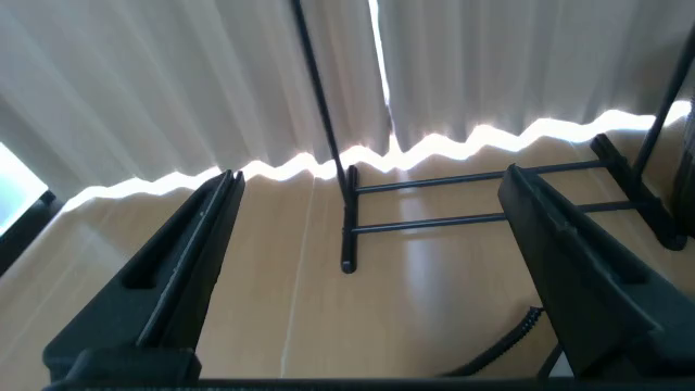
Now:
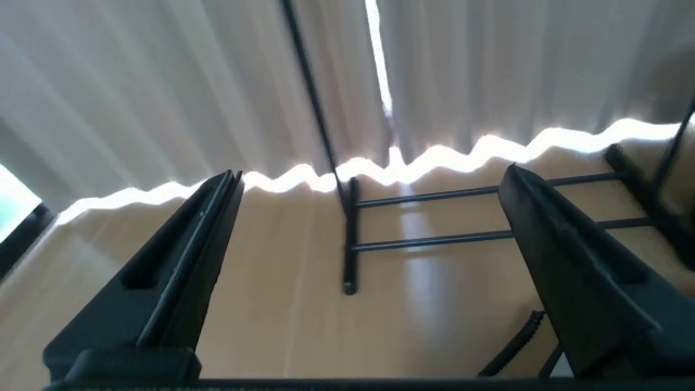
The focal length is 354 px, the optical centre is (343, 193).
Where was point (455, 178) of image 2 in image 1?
[450, 165]
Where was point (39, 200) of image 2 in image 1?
[46, 187]
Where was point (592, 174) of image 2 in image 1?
[579, 162]
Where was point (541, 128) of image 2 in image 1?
[532, 119]
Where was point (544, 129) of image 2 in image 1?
[535, 120]
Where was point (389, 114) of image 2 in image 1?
[387, 104]
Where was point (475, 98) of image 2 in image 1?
[469, 89]
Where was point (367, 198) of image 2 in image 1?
[366, 184]
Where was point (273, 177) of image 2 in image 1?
[275, 165]
